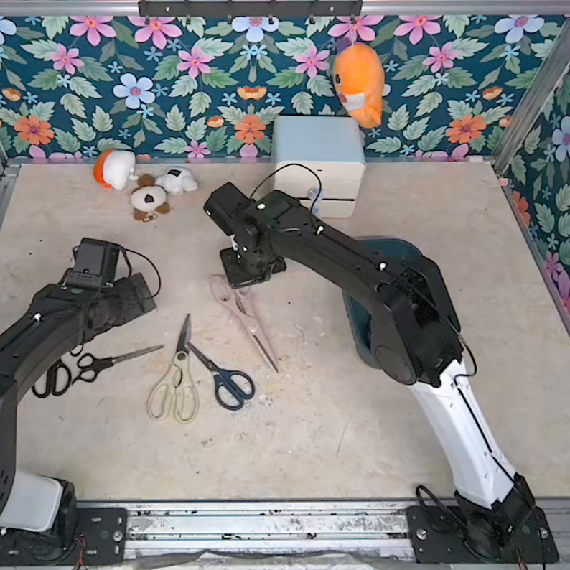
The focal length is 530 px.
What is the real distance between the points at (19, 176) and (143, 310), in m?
0.555
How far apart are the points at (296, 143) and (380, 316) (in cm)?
52.4
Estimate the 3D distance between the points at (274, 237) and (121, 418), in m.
0.417
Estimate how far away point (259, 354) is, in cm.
91.4
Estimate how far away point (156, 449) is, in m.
0.835
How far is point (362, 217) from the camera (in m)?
1.130
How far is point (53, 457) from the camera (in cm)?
83.0
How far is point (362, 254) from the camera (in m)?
0.639
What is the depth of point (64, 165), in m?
1.239
